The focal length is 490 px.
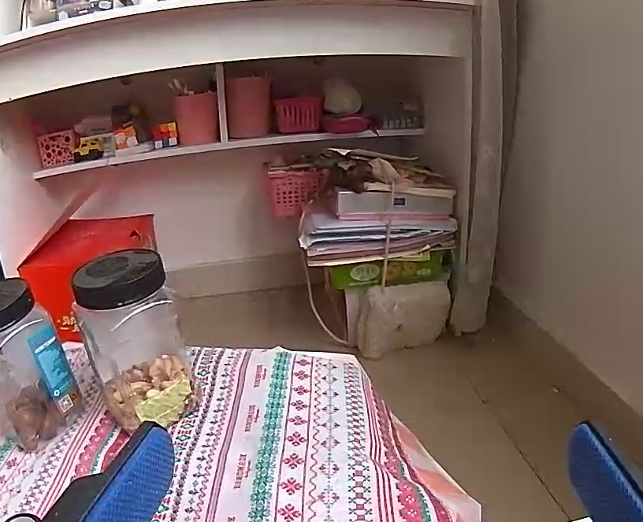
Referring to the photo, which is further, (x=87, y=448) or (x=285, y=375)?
(x=285, y=375)

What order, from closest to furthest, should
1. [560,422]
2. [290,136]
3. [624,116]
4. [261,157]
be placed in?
[624,116], [560,422], [290,136], [261,157]

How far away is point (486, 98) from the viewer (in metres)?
0.862

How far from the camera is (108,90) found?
1.117 m

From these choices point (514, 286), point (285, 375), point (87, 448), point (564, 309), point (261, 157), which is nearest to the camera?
point (87, 448)

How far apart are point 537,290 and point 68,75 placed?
101.2 cm

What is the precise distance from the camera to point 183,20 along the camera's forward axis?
0.750m

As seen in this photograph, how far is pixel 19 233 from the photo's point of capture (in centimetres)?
92.5

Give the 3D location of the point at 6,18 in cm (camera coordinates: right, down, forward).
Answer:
(-85.9, -65.6, 97.7)

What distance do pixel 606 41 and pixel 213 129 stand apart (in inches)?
33.69

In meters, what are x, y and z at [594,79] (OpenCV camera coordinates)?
(0.455, -0.320, 0.693)

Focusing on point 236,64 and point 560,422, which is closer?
point 560,422

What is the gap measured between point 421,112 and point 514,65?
0.290 meters

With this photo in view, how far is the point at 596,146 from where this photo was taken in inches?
28.06

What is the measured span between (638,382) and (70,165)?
1.259 m

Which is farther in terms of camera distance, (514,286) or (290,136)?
(290,136)

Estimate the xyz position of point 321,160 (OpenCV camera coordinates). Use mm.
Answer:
(-1, -251, 1194)

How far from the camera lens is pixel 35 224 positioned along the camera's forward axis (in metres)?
0.999

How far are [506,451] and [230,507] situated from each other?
0.546 meters

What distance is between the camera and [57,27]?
0.668 meters

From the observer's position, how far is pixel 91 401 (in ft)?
1.642

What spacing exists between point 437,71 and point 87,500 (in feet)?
3.617

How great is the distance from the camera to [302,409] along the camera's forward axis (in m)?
0.474
